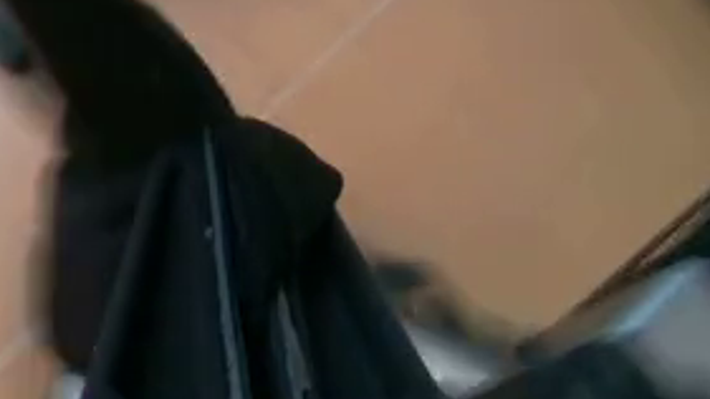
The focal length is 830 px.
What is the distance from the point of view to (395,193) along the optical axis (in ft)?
4.187

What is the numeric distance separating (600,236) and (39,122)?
0.864 m

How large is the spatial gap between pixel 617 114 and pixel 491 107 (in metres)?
0.206

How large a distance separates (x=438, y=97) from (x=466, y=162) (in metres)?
0.109

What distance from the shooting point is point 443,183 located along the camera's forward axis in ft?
4.265

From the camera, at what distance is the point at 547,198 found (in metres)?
1.346

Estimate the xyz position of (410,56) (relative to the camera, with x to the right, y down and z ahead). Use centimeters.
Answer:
(7.8, -22.0, 131.0)

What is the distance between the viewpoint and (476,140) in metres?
1.324

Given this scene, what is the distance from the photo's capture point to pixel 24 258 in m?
1.089

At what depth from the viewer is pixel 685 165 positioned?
1422 millimetres

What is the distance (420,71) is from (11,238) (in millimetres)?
664

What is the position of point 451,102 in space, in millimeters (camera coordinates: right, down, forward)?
(138, -150, 1320)

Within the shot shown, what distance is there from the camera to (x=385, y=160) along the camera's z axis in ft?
4.192

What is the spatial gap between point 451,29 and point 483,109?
0.443 ft

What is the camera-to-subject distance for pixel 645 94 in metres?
1.417

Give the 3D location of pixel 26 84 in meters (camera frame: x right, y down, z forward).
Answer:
(-0.471, -0.168, 1.119)

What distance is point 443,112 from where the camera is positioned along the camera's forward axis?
131.5 centimetres
